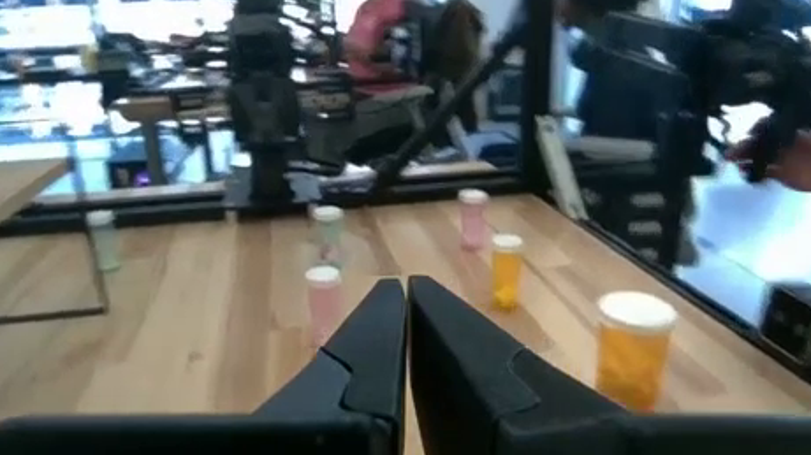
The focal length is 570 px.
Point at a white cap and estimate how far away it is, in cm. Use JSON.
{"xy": [639, 313], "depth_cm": 35.1}
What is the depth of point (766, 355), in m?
0.41
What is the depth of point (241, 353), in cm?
44.9
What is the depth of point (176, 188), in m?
0.85
